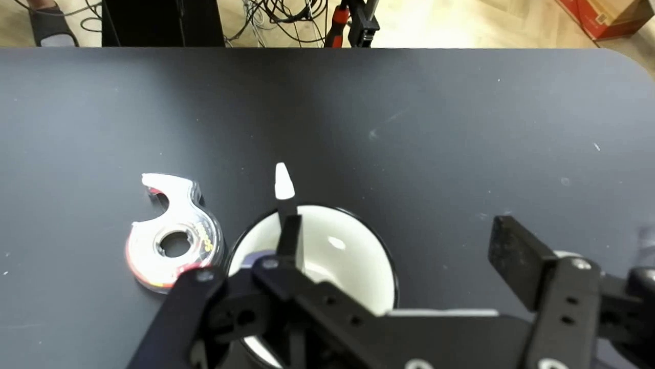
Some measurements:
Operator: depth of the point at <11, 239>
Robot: The point at <11, 239> sits about 26.3 cm away.
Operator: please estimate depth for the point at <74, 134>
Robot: I'd estimate 30.9 cm.
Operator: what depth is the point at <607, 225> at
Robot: It's 38.1 cm away.
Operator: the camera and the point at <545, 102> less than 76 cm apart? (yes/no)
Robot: Yes
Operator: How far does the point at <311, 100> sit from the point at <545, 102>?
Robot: Around 29.1 cm.
